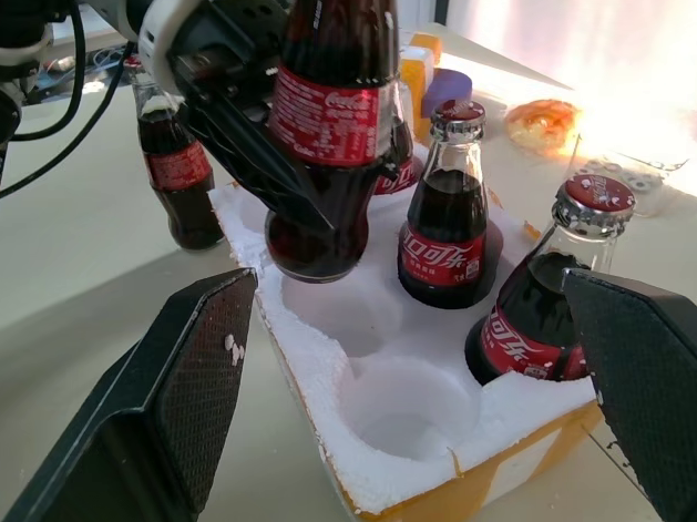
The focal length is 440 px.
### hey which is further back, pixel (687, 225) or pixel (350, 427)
Pixel (687, 225)

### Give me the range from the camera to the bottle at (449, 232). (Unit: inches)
About 9.9 inches

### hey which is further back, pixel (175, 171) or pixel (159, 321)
Pixel (175, 171)

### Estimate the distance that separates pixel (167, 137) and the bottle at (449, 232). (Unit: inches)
About 9.9 inches

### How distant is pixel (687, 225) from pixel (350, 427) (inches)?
About 16.4 inches

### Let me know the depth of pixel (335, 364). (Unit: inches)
About 8.9 inches

